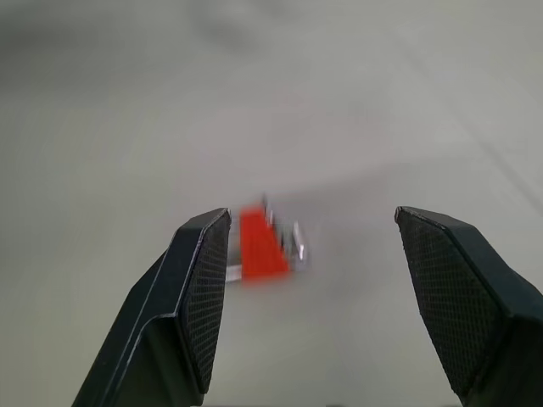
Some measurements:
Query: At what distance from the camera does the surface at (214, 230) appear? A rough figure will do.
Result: 0.08 m
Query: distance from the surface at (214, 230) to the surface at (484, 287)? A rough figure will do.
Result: 0.06 m
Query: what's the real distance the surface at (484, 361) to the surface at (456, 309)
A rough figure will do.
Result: 0.01 m
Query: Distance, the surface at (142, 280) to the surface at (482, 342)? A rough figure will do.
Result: 0.07 m
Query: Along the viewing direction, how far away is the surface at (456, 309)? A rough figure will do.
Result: 0.07 m
